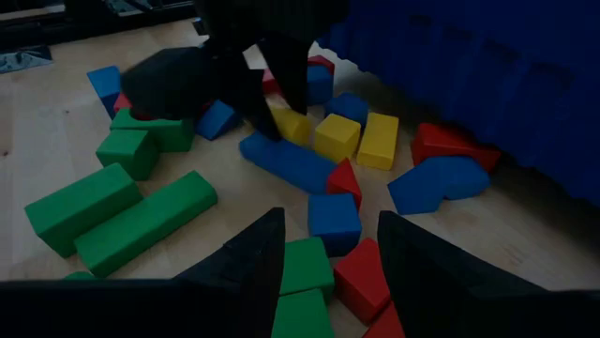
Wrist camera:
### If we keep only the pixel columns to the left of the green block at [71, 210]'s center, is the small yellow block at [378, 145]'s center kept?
No.

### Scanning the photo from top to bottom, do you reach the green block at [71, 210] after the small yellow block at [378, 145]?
Yes.

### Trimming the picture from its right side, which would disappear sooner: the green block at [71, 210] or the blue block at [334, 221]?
The blue block.

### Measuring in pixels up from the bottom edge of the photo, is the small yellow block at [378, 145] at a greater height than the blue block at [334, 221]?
Yes.

